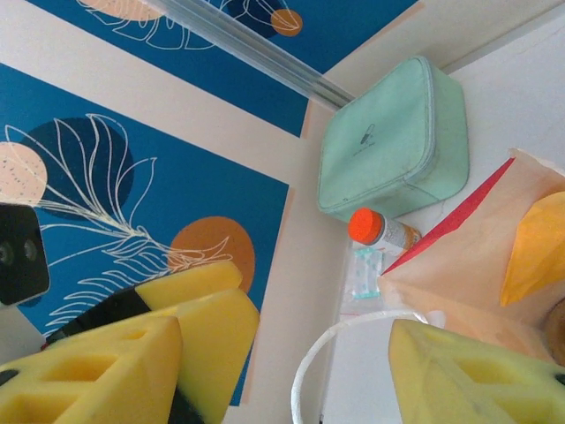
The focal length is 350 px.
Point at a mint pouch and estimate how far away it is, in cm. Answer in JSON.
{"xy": [393, 137], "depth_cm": 53.7}
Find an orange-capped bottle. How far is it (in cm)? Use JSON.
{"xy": [381, 230], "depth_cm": 49.6}
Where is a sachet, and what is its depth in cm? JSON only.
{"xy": [362, 274], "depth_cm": 61.9}
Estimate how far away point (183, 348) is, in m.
0.099
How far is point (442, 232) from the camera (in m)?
0.215
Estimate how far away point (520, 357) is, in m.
0.070
